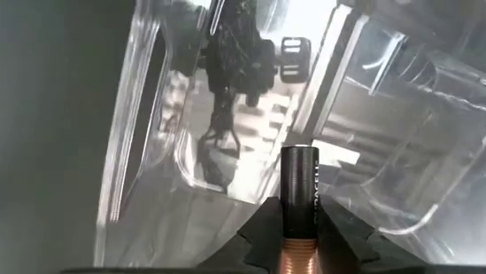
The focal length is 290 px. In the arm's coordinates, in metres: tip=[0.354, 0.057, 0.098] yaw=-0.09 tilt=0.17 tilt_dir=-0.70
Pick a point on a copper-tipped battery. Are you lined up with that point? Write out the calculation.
Copper-tipped battery: pixel (300, 155)
Where the gripper would land: (293, 209)
Offset right in the image ≈ 0.001 m
Offset up in the image ≈ 0.024 m
Image right, in the arm's axes = (cos(yaw), sin(yaw)) = (cos(-0.09), sin(-0.09)) = (0.996, -0.090)
Image up, in the arm's axes = (-sin(yaw), cos(yaw)) = (0.090, 0.996)
Move = offset right · image right + offset up · image up = 0.001 · (0.996, -0.090) + 0.024 · (0.090, 0.996) = (0.003, 0.024) m
Target = tip + move = (0.354, 0.057) + (0.003, 0.024) = (0.357, 0.081) m
Length of the move = √(0.003² + 0.024²) = 0.024 m
Lined up (within 0.02 m)? 0.024 ≥ 0.02, so no
